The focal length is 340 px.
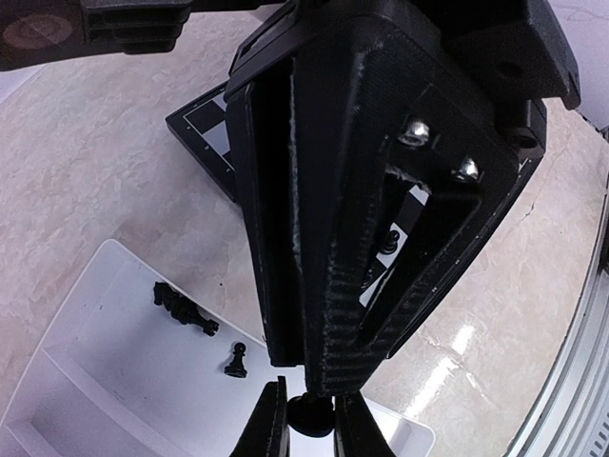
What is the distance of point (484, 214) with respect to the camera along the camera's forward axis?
7.0cm

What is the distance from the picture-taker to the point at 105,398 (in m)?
0.200

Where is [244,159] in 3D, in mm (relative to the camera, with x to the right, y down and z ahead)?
(-18, -20, 97)

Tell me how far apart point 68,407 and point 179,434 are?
98mm

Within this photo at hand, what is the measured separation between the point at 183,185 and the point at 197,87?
124mm

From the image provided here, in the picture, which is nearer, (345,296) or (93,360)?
(345,296)

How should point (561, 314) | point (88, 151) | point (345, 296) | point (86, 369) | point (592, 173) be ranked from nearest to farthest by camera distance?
point (345, 296)
point (86, 369)
point (561, 314)
point (88, 151)
point (592, 173)

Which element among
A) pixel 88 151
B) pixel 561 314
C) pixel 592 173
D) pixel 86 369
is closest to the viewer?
pixel 86 369

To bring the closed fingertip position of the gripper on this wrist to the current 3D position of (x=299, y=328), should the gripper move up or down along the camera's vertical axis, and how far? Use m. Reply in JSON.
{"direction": "up", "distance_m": 0.020}

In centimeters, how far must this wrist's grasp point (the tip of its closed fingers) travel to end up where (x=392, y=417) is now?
15.7

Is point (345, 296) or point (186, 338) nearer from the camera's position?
point (345, 296)

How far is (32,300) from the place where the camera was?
0.739ft

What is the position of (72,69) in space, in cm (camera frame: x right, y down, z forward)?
(-31.3, -21.3, 34.0)

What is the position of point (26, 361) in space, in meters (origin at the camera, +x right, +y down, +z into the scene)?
(-0.242, 0.115, 0.204)

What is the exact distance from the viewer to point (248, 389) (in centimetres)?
21.5

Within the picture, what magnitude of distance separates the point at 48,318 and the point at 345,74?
0.991 feet

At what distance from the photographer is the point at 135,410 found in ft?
0.657

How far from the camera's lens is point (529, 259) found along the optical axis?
0.268 m

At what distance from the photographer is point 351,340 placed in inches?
2.64

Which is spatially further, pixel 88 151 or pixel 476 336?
pixel 88 151

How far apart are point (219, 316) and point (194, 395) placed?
62 millimetres

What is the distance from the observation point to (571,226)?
287 mm

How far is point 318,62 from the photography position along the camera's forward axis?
0.053 m

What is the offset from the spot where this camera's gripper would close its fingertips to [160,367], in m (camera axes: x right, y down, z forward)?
(-0.107, 0.050, 0.121)

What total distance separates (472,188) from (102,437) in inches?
11.06

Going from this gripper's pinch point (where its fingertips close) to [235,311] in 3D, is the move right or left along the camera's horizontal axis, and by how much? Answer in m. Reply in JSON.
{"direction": "left", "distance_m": 0.053}

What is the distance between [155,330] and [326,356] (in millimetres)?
203
